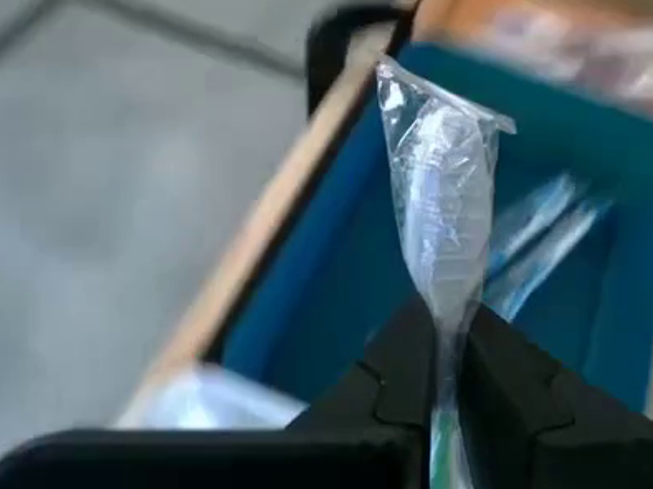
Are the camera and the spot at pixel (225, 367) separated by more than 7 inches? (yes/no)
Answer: Yes
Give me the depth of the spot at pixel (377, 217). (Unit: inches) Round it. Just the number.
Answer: 14
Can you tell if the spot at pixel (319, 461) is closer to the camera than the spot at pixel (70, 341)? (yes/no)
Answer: Yes
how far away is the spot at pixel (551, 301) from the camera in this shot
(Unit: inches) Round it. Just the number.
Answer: 13
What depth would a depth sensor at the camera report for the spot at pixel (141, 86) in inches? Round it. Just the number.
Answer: 62
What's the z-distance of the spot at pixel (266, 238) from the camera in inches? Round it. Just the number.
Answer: 13
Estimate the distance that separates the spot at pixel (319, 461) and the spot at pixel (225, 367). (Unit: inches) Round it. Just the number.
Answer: 9
